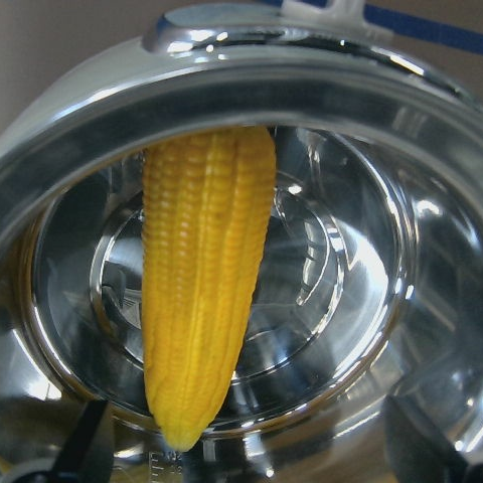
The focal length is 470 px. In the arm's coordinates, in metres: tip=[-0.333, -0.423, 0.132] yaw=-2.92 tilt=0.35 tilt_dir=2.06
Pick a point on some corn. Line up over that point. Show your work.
Corn: pixel (209, 181)
Going straight down, the gripper lands at: (229, 340)
Offset right in the picture ≈ -0.008 m
Offset up in the picture ≈ 0.072 m
Picture right, in the arm's axes = (cos(yaw), sin(yaw)) = (cos(-2.92), sin(-2.92)) = (-0.976, -0.220)
Picture up, in the arm's axes = (-sin(yaw), cos(yaw)) = (0.220, -0.976)
Move = offset right × picture right + offset up × picture up = -0.008 × (-0.976, -0.220) + 0.072 × (0.220, -0.976) = (0.024, -0.069) m
New position = tip + move = (-0.333, -0.423) + (0.024, -0.069) = (-0.309, -0.492) m
Length of the move = √(0.024² + (-0.069)²) = 0.073 m
Lined up to begin with (within 0.02 m)? 0.073 ≥ 0.02, so no
